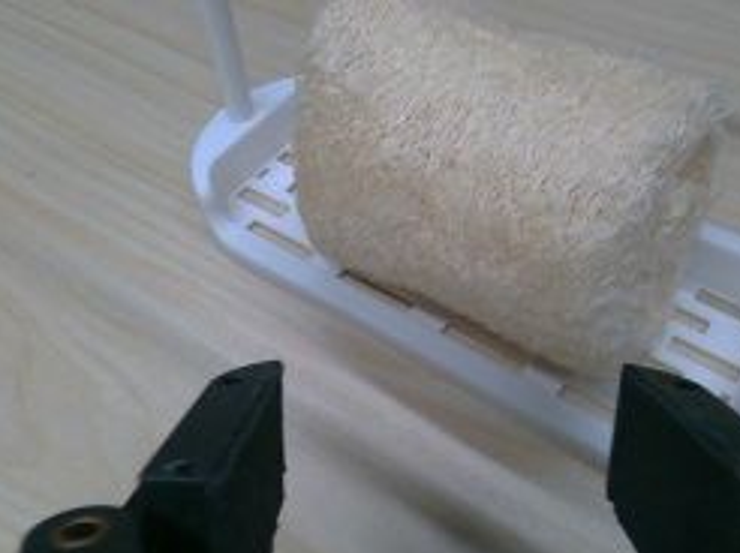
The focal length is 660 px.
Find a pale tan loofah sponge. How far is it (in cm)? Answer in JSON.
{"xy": [506, 148], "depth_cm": 11.0}
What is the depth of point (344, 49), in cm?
12.2
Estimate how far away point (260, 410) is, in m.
0.085
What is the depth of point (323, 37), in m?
0.124
